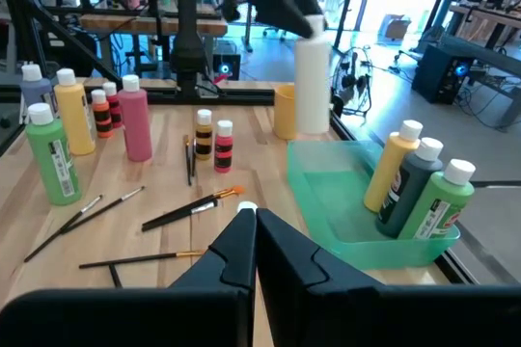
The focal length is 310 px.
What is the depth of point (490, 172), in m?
2.191
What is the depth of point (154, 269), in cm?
41.8
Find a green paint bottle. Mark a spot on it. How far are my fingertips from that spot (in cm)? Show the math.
Where the fingertips would meet: at (259, 223), depth ≈ 10.9 cm
Green paint bottle: at (46, 136), depth ≈ 43.1 cm
Ahead = object depth − fingertip depth = 43.1 − 10.9 = 32.2 cm
Right of the fingertips ≈ -26.4 cm
Down from the fingertips ≈ -6.6 cm
Total distance = √(ahead² + right² + down²) = √(32.2² + (-26.4)² + (-6.6)²) = 42.2 cm
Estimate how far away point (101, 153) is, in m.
0.630
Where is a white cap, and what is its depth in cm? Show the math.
Pixel: (460, 169)
Edge pixels: (453, 182), (464, 161)
Apparent size = √((464 − 453)² + (182 − 161)²) = 24 px
Real size ≈ 2.9 cm
Depth = focal length × real size / apparent size = 310 × 2.9 / 24 = 37.5 cm
